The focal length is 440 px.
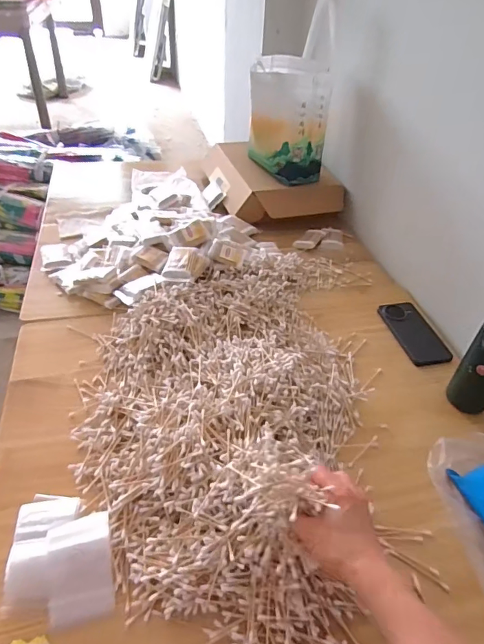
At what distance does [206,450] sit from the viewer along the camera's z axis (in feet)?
1.782

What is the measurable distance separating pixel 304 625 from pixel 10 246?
1.484m

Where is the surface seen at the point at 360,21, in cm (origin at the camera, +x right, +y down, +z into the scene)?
(24.3, -61.6, 90.7)

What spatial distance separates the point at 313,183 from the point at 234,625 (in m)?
0.912

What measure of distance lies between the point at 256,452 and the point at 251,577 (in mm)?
128

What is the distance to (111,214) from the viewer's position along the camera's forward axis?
3.423ft

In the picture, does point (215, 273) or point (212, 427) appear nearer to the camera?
point (212, 427)

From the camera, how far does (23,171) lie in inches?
61.54

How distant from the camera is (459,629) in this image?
0.464m

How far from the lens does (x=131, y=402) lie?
0.635m

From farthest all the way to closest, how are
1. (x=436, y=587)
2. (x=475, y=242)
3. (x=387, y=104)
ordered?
(x=387, y=104)
(x=475, y=242)
(x=436, y=587)

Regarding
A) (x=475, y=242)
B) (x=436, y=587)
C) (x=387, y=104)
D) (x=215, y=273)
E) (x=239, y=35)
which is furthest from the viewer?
(x=239, y=35)

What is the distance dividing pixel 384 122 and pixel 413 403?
0.600m

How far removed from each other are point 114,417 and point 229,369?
6.93 inches

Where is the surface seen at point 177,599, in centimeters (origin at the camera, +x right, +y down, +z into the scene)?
(-6.8, 29.1, 46.3)

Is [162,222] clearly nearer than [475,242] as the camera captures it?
No

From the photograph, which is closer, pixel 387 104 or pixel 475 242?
pixel 475 242

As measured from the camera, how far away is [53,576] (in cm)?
47.7

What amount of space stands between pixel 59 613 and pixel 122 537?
9.2 centimetres

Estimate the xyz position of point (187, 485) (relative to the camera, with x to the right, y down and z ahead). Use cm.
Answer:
(-6.5, 19.5, 52.7)

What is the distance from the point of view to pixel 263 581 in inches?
18.25

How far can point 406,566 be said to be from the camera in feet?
1.652

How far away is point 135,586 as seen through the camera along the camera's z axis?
476 mm
